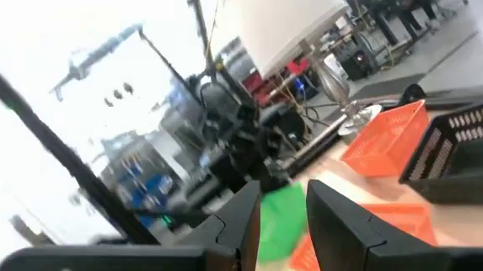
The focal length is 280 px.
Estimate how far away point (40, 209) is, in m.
3.332
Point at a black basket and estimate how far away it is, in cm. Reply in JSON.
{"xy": [454, 152], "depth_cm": 40.7}
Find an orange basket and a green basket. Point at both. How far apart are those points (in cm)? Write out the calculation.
Orange basket: at (383, 161), depth ~ 46.3 cm
Green basket: at (284, 202), depth ~ 56.9 cm
Difference across the image ~ 18.2 cm
Depth difference = 56.9 - 46.3 = 10.6 cm
Straight-line distance = sqrt(difference across the image**2 + depth difference**2) = sqrt(18.2**2 + 10.6**2) = 21.1 cm
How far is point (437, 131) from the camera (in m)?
0.422
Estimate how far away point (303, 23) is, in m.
0.604
